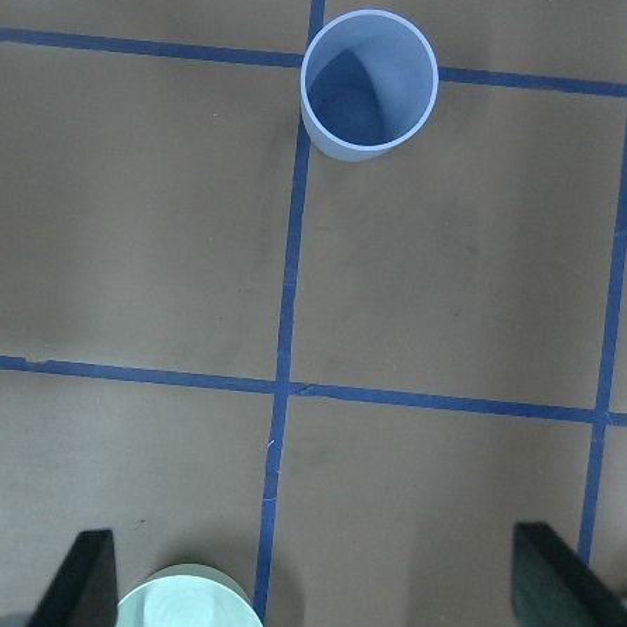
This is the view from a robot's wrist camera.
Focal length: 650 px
Measure the sideways offset of the mint-green bowl at pixel x=186, y=609 from the jaws.
A: right 7 centimeters
B: left 7 centimeters
-> B
The mint-green bowl at pixel x=186, y=609: how far in front of the fingers, along the direction the hand points?
A: 31 centimeters
B: 47 centimeters
-> A
From the camera's perspective on the wrist, up or down to point at the mint-green bowl at pixel x=186, y=609?
A: down
B: up
-> A
